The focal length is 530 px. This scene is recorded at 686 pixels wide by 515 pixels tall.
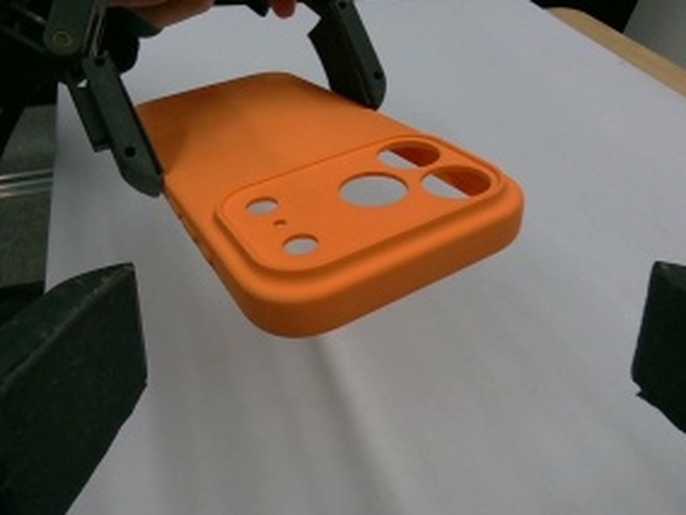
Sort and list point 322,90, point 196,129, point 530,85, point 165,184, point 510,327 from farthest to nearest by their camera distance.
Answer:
point 530,85
point 510,327
point 322,90
point 196,129
point 165,184

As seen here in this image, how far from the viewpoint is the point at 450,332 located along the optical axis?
9.84 inches

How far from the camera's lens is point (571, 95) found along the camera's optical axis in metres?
0.437

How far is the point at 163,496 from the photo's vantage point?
18.8 centimetres

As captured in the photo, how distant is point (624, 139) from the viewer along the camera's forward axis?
39.0 centimetres

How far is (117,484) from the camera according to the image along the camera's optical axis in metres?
0.190

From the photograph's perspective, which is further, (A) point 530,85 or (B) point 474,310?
(A) point 530,85

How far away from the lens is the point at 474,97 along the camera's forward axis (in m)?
0.422

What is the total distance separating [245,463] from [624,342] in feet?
0.602

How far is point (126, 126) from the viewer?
0.147 metres

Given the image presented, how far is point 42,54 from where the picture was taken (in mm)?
147

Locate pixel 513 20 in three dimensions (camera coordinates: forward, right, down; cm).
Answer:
(55.6, 18.2, -25.4)

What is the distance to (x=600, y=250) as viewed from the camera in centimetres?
29.8

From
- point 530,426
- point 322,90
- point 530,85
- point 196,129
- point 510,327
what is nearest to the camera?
point 196,129

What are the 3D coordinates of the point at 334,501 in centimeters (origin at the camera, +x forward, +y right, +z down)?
(19.1, -0.3, 8.8)

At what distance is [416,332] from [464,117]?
21.5 cm

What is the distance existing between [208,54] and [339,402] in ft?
1.126

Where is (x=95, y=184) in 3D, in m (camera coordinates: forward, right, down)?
(0.311, -0.148, -0.043)

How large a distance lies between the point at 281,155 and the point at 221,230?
0.039 metres

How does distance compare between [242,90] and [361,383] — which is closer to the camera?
[242,90]

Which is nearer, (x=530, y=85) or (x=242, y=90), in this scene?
(x=242, y=90)

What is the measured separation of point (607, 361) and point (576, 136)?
206mm

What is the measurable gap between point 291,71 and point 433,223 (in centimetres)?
35.6
